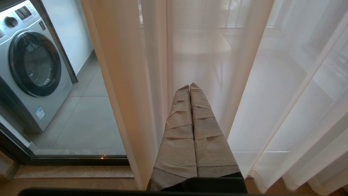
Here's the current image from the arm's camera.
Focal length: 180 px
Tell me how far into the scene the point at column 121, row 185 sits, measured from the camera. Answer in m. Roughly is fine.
Estimated at 1.07 metres.
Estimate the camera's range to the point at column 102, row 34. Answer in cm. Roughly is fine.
That's 40 centimetres.
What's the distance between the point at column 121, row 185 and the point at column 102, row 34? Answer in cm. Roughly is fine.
95 centimetres
